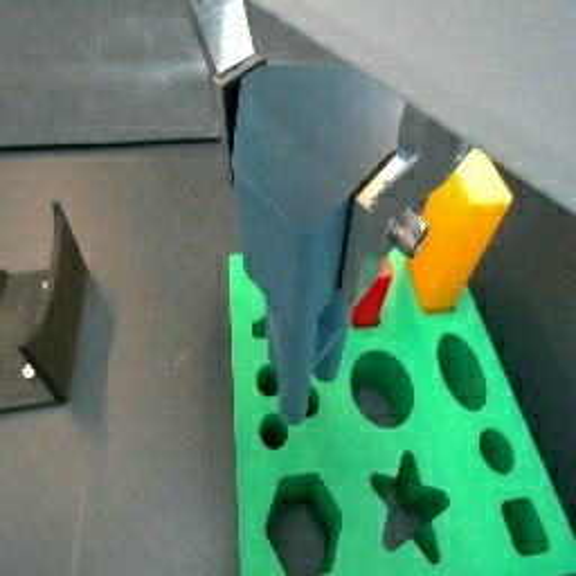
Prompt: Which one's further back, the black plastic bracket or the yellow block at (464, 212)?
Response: The black plastic bracket.

